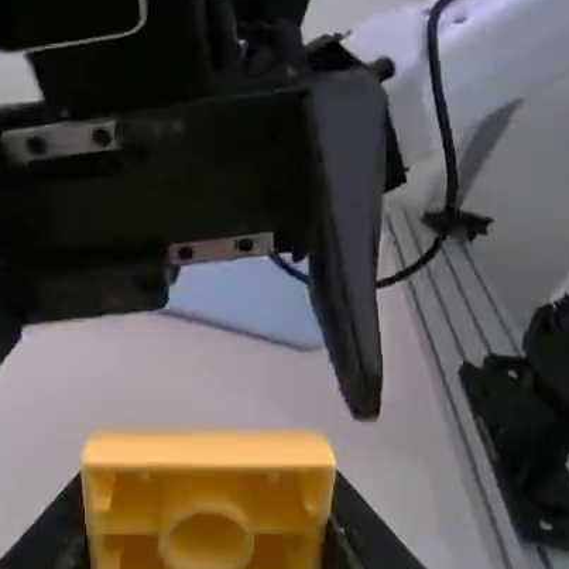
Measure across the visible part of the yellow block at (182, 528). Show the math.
True span ≈ 3.2 cm
Endpoints: (86, 528), (325, 528)
Span in pixels = 325 - 86 = 239 px
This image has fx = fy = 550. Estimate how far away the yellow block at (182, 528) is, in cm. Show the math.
Distance = focal length × true span / span in pixels = 550 × 3.2 / 239 = 7.4 cm
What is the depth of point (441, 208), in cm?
92.1
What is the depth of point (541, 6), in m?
0.23
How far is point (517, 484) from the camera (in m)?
0.49
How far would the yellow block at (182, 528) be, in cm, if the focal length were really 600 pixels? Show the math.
Distance = focal length × true span / span in pixels = 600 × 3.2 / 239 = 8.0 cm
